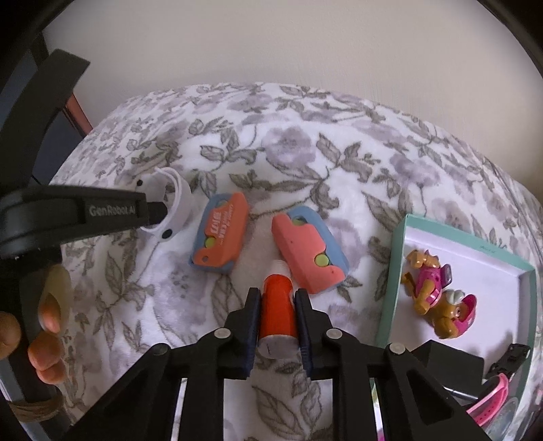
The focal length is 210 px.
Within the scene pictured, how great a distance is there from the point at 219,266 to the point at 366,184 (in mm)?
161

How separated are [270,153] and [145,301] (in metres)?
0.206

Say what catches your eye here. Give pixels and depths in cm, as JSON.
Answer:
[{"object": "orange bottle", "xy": [277, 305], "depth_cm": 10.4}, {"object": "teal box", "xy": [394, 271], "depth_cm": 13.7}]

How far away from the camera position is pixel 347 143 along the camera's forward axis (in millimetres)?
221

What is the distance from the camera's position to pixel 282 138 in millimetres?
234

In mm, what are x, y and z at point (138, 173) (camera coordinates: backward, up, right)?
(-249, 96, -200)

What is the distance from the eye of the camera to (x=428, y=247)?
156mm

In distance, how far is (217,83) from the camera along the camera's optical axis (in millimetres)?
366

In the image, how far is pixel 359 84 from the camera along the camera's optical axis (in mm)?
269

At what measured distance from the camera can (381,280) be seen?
0.153 m

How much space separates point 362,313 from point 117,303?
0.234m

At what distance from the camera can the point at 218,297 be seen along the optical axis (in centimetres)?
16.2

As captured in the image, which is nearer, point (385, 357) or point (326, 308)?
point (385, 357)

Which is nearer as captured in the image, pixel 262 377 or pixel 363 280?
pixel 262 377

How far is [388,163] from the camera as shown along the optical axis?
20.5 centimetres

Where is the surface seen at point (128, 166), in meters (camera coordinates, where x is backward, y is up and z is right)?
(-0.265, 0.118, -0.239)

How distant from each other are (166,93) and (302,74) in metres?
0.362

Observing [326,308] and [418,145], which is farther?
[418,145]
